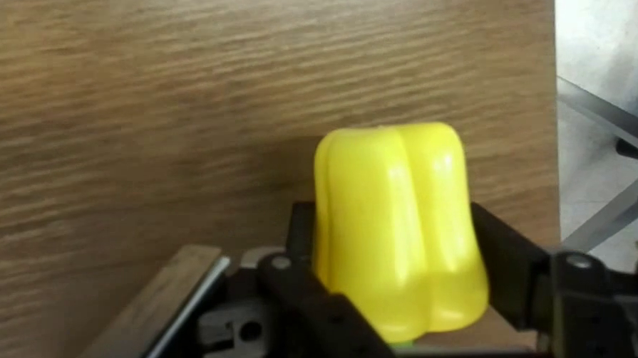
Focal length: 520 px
The actual distance between the yellow pepper near <402, 225> and the point at <261, 99> is close to 7 centimeters.
Seen from the camera, of the point at <316, 240> and the point at <504, 41> the further one is the point at <504, 41>.
The straight-line distance between the point at <214, 203> and the point at <26, 280> is 7 centimeters.
The yellow pepper near <402, 225> is at a depth of 14 centimeters.
The range from the camera to the point at <8, 43> is 16 centimeters.
From the viewpoint of this photo, the point at <491, 263> is 15 centimeters away.
The 3D distance between the point at <491, 263> and the point at <316, 240> comes to 5 centimeters.
Measured from the camera, the point at <214, 203> is 18 centimeters away.
